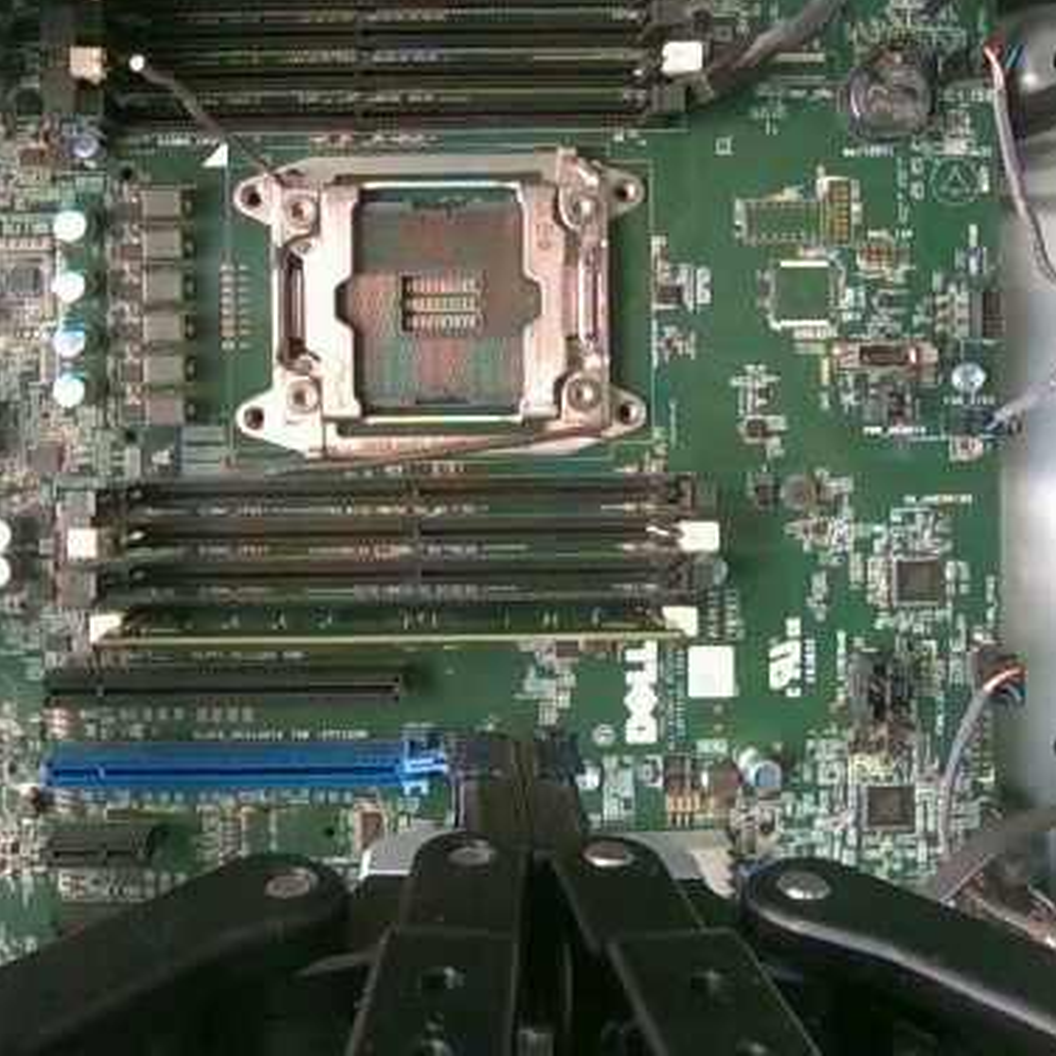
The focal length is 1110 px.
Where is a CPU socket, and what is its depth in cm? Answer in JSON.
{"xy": [439, 296], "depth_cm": 28.1}
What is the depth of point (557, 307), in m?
0.279
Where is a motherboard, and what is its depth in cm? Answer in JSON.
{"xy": [383, 380], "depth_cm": 28.1}
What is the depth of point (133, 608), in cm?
27.9
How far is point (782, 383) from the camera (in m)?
0.284
